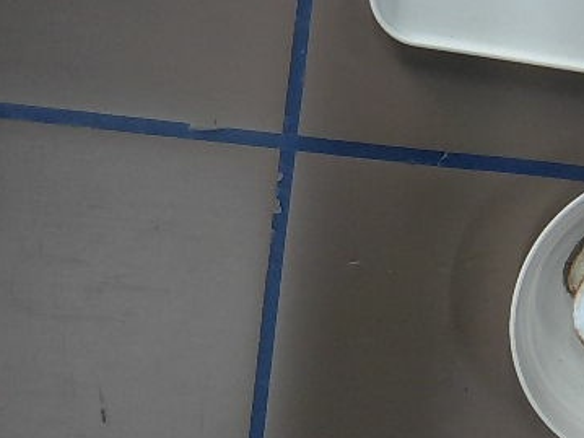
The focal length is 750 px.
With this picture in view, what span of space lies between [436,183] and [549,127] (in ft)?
0.264

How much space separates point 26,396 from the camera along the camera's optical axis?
1.665 ft

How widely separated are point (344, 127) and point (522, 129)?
0.116m

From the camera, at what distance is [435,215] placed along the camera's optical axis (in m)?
0.490

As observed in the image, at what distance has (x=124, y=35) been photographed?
0.476 meters

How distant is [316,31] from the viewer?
0.475m

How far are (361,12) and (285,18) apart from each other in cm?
4.8

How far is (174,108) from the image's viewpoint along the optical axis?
48.2 centimetres

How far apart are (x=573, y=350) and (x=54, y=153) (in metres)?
0.362

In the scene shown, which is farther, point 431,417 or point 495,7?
point 431,417

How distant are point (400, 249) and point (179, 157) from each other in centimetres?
15.6

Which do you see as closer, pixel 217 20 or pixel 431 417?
pixel 217 20

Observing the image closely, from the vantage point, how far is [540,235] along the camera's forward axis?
492 millimetres

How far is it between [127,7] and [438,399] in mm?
326

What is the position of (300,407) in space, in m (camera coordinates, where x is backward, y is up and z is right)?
(-0.508, -0.127, 0.006)

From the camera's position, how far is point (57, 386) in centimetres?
50.6

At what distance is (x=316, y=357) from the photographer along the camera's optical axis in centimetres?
50.3

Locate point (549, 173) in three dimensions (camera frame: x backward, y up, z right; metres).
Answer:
(-0.486, 0.030, 0.168)

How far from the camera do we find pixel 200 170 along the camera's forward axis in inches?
19.17

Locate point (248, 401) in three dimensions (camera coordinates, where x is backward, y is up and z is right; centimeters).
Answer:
(-50.7, -12.2, -2.9)
